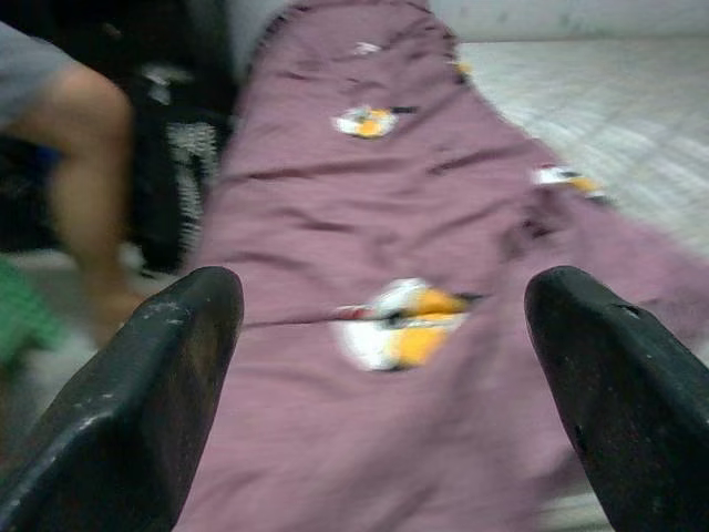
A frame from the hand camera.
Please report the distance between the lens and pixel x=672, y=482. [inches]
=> 2.3
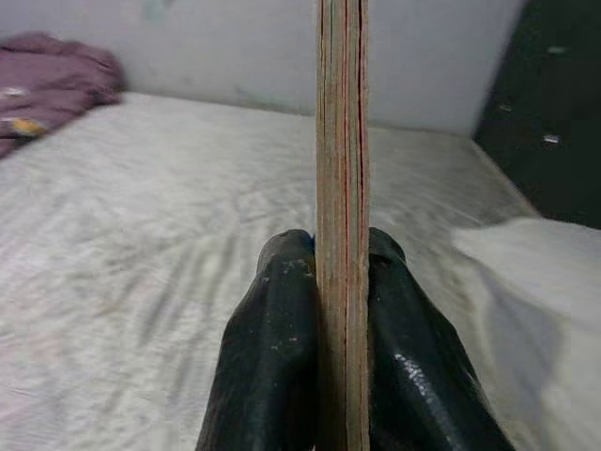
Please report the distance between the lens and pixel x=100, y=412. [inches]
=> 16.8
